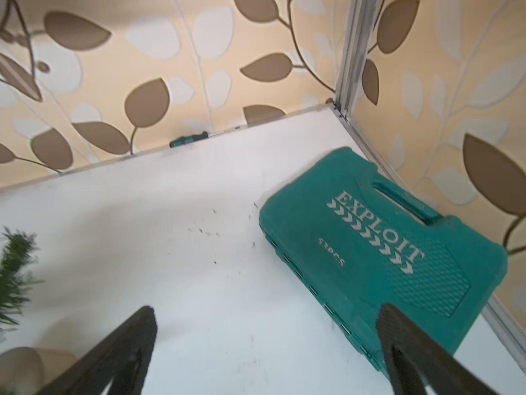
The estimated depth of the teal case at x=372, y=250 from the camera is 27.0 centimetres.
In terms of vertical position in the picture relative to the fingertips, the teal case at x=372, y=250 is further up.
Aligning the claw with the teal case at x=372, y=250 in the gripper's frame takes 13.3 centimetres to the right and 9.0 centimetres down.
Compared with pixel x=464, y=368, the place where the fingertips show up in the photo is higher.
